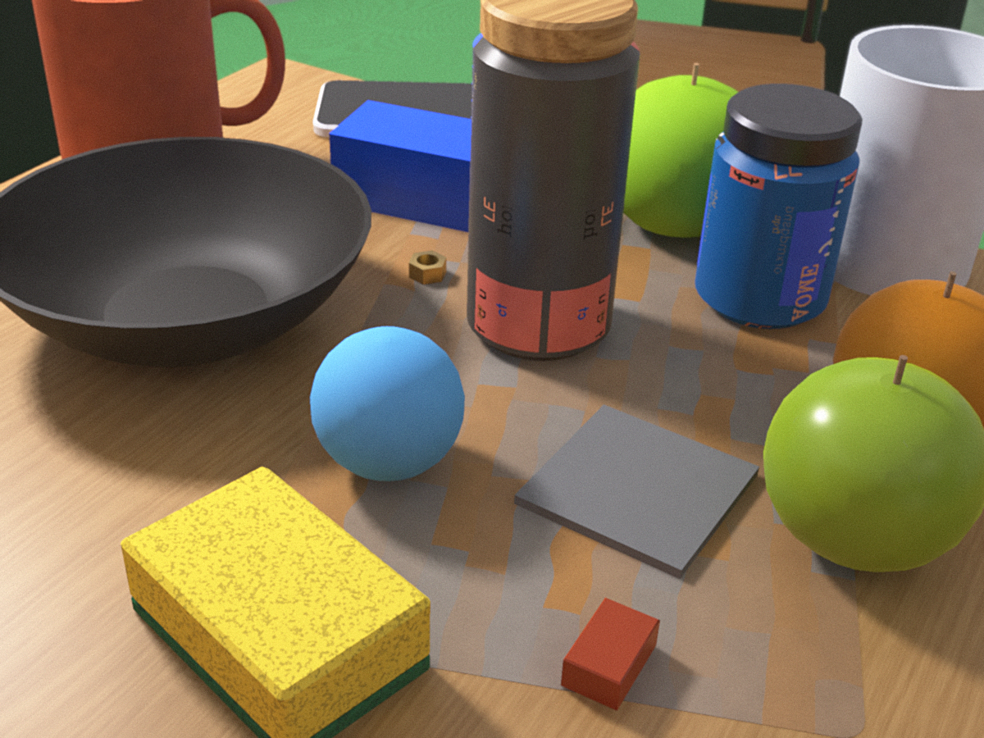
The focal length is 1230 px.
The front-to-back separation from the block at <610, 653> back to the jar at <777, 204> is 13.5 cm.
In this image, the depth of the bowl at <177, 247> is roughly 58.5 cm.
The nut at <427, 267> sits 57.4 cm from the camera.
The camera sees pixel <302, 347> at a depth of 53.3 cm.
In the depth comparison of pixel <207, 127> and pixel <398, 585>, the closer one is pixel <398, 585>.
Of pixel <969, 277> and pixel <738, 11>, the lower depth value goes to pixel <969, 277>.
From the lens, pixel <73, 339> is about 47.3 cm away.
Taking depth into account, the jar at <777, 204> and the bowl at <177, 247> are 27.8 cm apart.
